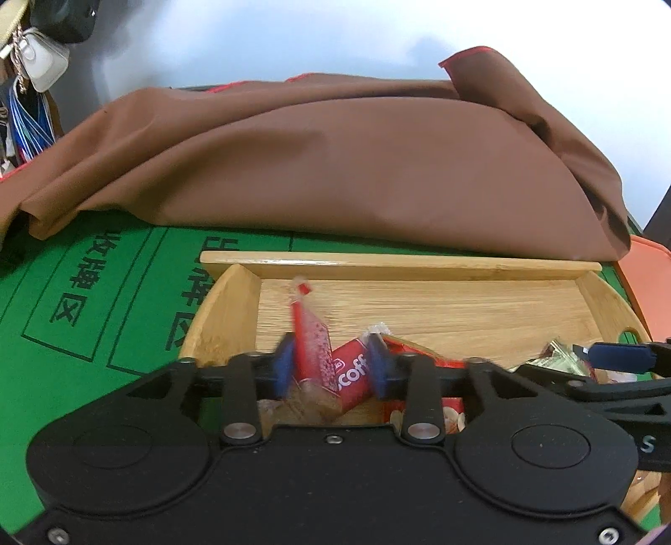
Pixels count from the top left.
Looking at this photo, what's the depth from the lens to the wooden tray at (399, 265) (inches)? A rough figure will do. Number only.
8
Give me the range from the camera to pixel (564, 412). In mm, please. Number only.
55
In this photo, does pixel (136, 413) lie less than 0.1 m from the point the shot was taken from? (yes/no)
Yes.
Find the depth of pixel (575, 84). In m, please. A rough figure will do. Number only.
0.54
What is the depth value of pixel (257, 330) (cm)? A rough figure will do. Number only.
19
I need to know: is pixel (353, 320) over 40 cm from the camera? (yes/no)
No.
